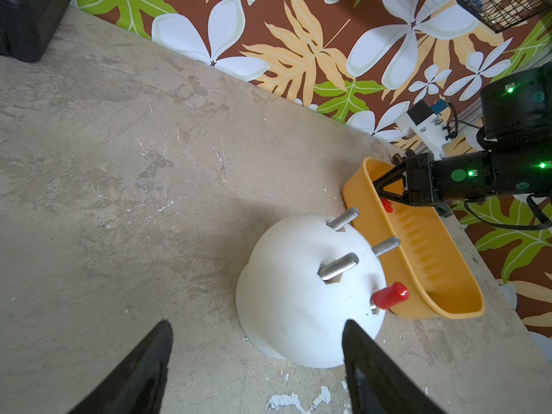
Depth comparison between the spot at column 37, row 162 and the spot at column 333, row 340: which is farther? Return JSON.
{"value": "spot at column 37, row 162"}

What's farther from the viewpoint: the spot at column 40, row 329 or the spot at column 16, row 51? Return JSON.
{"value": "spot at column 16, row 51"}

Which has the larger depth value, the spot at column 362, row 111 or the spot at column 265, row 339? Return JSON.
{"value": "spot at column 362, row 111"}

